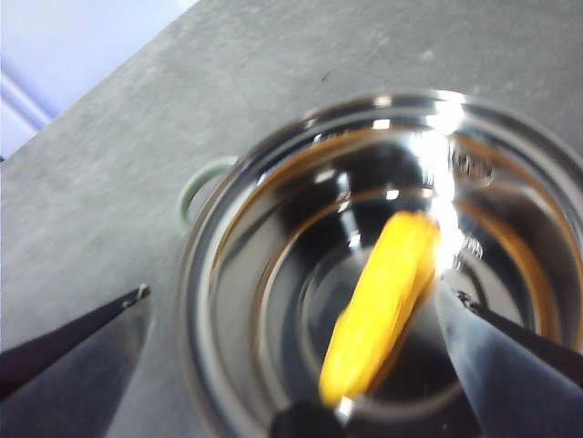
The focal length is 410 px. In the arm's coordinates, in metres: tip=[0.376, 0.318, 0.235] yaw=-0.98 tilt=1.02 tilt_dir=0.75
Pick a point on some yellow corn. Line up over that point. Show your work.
Yellow corn: pixel (381, 306)
Where the gripper would land: (352, 396)
Error right in the picture ≈ 0.023 m
Error up in the picture ≈ 0.048 m
Picture right, in the arm's axes = (cos(yaw), sin(yaw)) = (cos(-0.98), sin(-0.98)) = (0.557, -0.830)
Picture up, in the arm's axes = (-sin(yaw), cos(yaw)) = (0.830, 0.557)
Move = error right × picture right + error up × picture up = 0.023 × (0.557, -0.830) + 0.048 × (0.830, 0.557) = (0.053, 0.008) m
Goal = tip + move = (0.376, 0.318) + (0.053, 0.008) = (0.429, 0.326) m
Distance to move = √(0.053² + 0.008²) = 0.054 m
Lined up already (within 0.02 m)? 0.054 ≥ 0.02, so no
